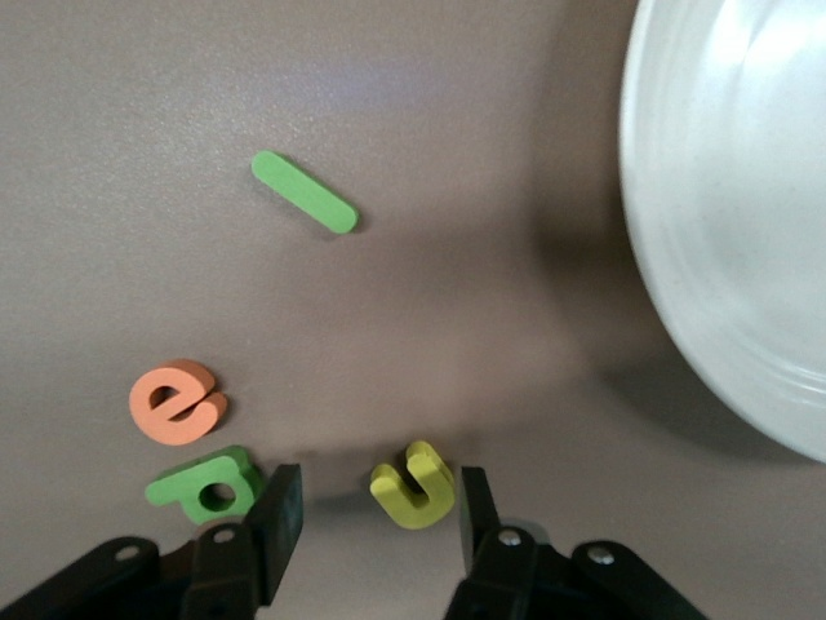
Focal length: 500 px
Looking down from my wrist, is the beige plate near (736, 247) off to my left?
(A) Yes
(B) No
B
